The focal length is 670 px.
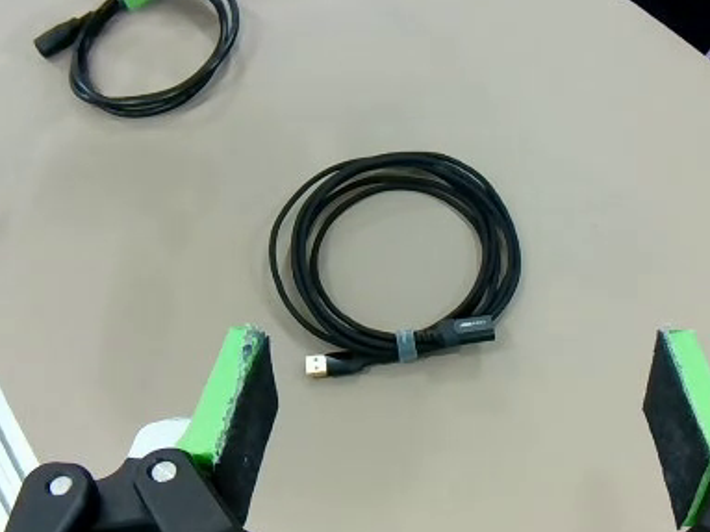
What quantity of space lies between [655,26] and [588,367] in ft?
1.060

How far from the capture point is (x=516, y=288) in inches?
16.41

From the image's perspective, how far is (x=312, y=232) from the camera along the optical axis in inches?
17.77

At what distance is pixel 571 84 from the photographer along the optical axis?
1.629ft

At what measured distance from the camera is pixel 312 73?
1.688ft

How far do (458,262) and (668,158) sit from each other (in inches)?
7.32

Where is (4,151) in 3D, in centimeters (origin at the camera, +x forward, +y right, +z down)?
(50.5, -29.6, -9.1)

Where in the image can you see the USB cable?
(395, 169)

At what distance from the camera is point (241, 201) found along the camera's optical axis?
467mm

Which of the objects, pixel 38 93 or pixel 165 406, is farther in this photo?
pixel 38 93

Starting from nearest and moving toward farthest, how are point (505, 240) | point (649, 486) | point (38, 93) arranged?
point (649, 486) → point (505, 240) → point (38, 93)

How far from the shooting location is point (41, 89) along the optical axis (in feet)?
1.745

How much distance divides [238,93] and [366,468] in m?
0.300

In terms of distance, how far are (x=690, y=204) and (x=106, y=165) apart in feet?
1.439

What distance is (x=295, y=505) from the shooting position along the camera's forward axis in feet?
1.231

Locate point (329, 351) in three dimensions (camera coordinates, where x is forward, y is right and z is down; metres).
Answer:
(0.416, -0.017, 0.053)

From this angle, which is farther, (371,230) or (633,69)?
(633,69)

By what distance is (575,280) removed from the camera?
425 mm
